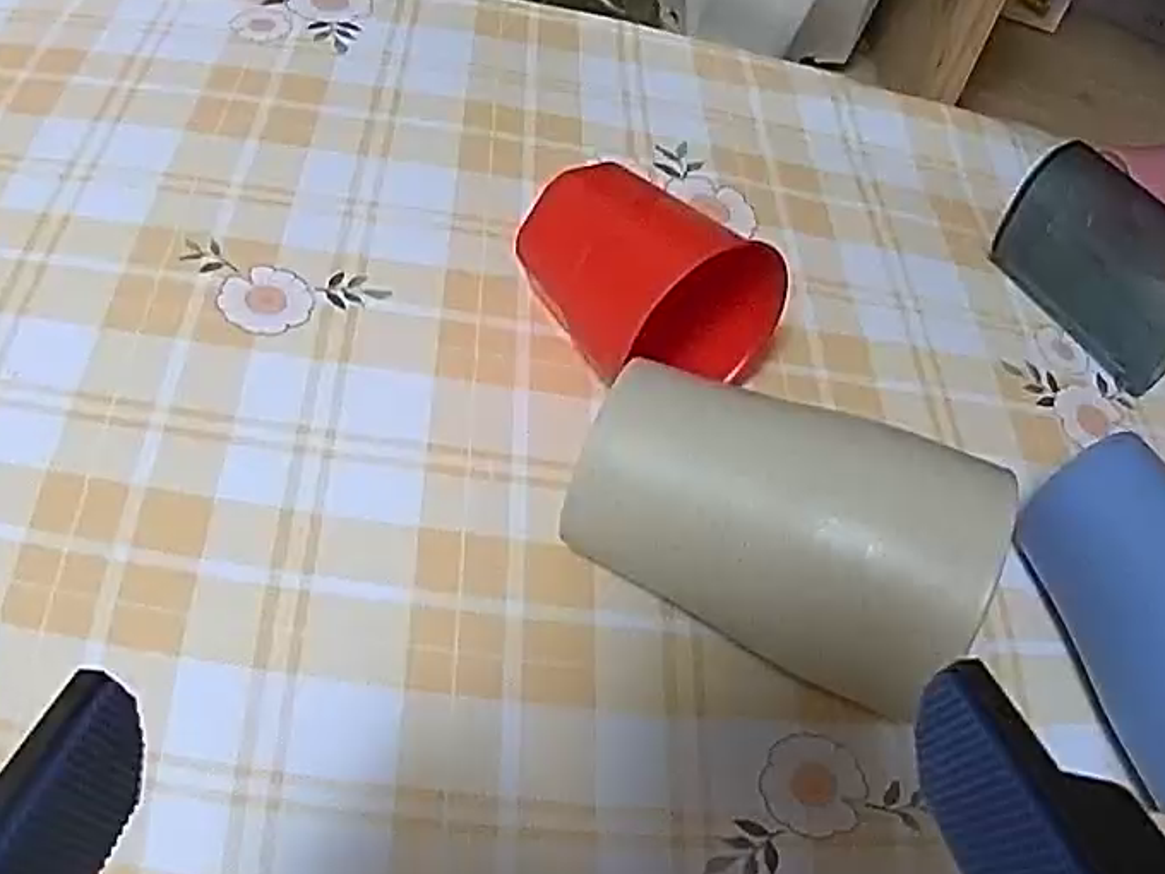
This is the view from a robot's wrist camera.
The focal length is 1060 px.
Which half, top or bottom, does the beige cup located at (838, 545) occupy after the frame is given a three-quarter turn clockwise?

top

When the beige cup located at (838, 545) is pulled away from the red cup located at (629, 268), which side of the beige cup located at (838, 545) goes last, left or right?

left

